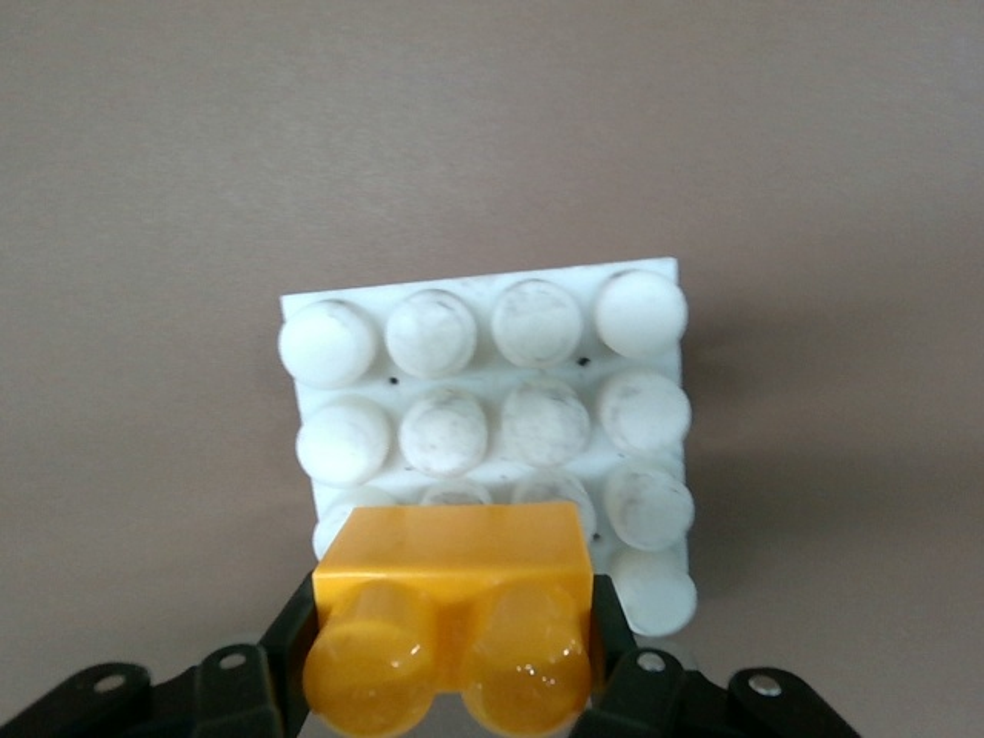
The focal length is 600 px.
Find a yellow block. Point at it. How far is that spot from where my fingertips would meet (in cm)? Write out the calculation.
Where the fingertips would meet: pixel (459, 600), depth: about 16.4 cm
Yellow block: pixel (446, 598), depth: about 13.1 cm
Ahead = object depth - fingertip depth = 13.1 - 16.4 = -3.3 cm
Right of the fingertips: about -0.1 cm
Down from the fingertips: about -1.3 cm
Straight-line distance = sqrt(ahead^2 + right^2 + down^2) = sqrt((-3.3)^2 + (-0.1)^2 + (-1.3)^2) = 3.5 cm
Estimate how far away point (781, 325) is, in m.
0.203
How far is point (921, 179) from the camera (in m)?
0.194
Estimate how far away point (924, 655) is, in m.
0.229
